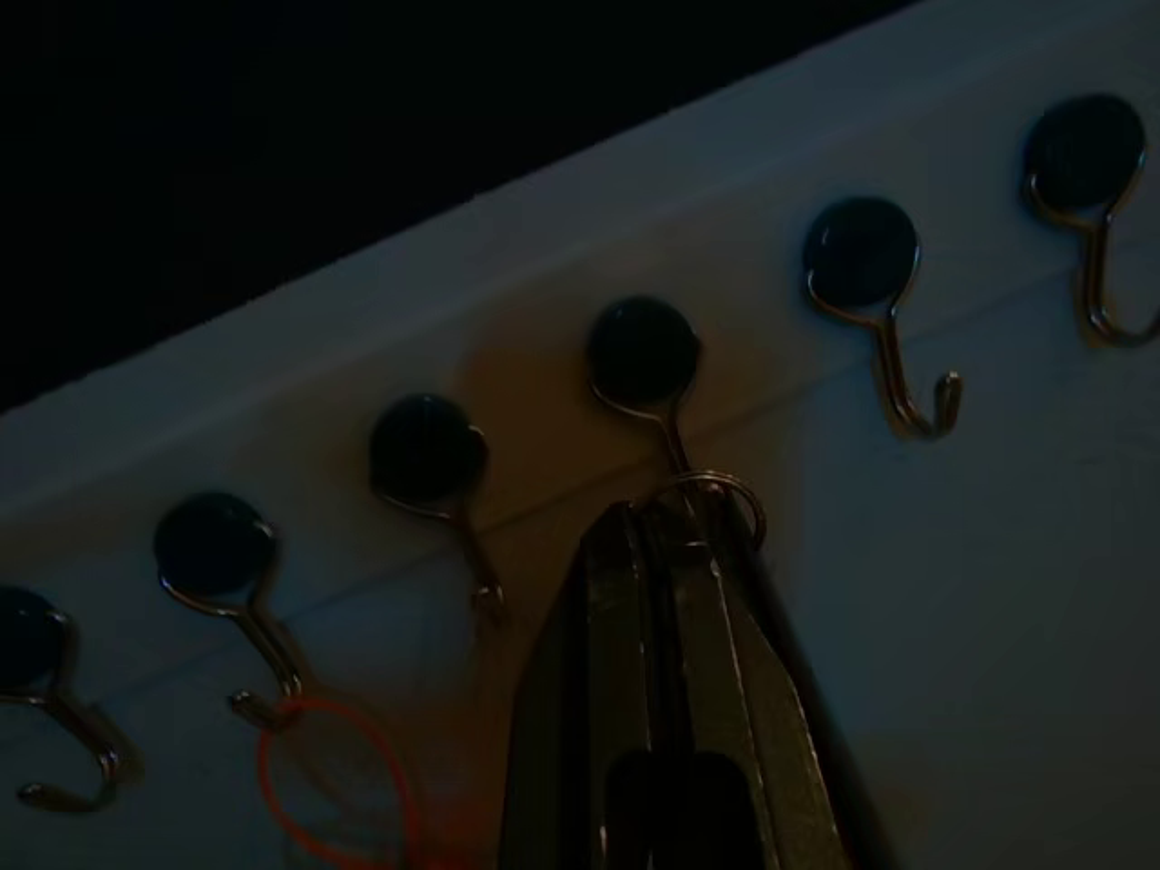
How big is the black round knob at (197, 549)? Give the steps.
Real size ≈ 1.7 cm
Edge pixels: (158, 564), (265, 525)
Apparent size = √((265 - 158)² + (564 - 525)²) = 114 px
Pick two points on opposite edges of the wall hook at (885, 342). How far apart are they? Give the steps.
Real size ≈ 3.9 cm
Edge pixels: (842, 201), (914, 435)
Apparent size = √((914 - 842)² + (435 - 201)²) = 245 px
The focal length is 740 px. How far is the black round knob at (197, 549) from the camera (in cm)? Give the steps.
Distance from the camera = focal length × real size / apparent size = 740 × 1.7 / 114 = 11.0 cm
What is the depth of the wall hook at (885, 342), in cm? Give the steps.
Distance from the camera = focal length × real size / apparent size = 740 × 3.9 / 245 = 11.8 cm
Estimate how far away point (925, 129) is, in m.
0.12
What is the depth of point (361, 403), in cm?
12.0
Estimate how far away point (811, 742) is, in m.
0.07
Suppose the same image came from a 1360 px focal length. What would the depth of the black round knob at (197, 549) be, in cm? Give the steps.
Distance from the camera = focal length × real size / apparent size = 1360 × 1.7 / 114 = 20.3 cm
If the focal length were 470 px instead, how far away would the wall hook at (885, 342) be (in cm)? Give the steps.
Distance from the camera = focal length × real size / apparent size = 470 × 3.9 / 245 = 7.5 cm
